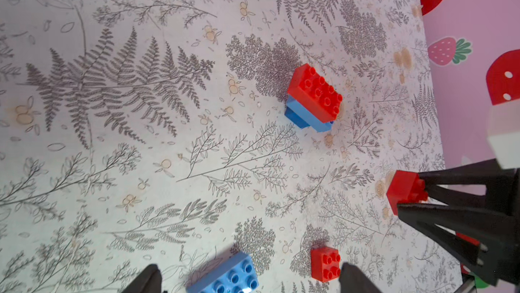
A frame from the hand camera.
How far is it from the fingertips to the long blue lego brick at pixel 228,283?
about 15.9 cm

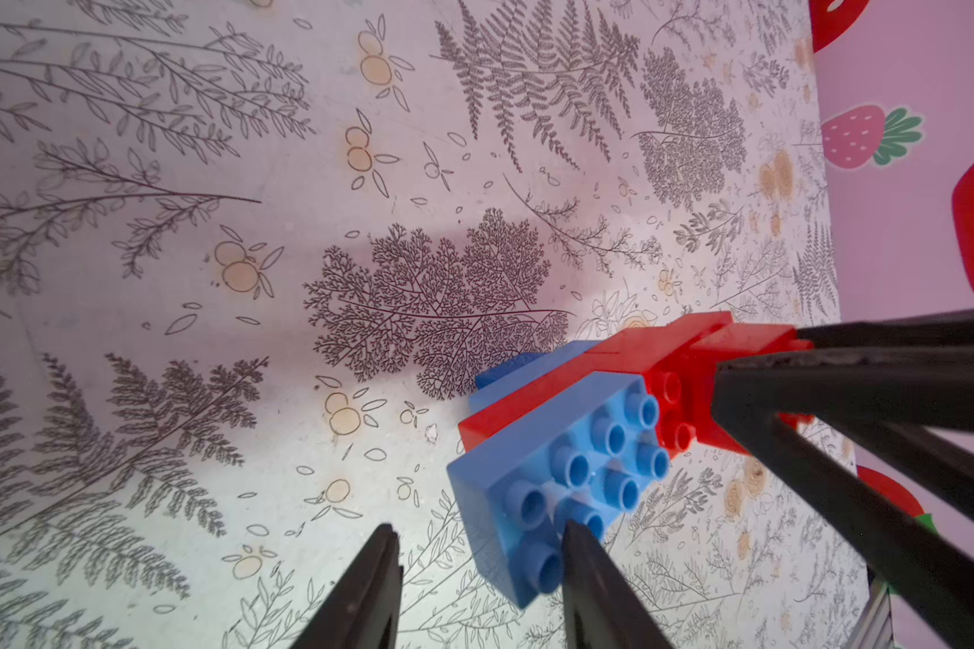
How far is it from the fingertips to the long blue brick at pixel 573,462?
about 2.8 cm

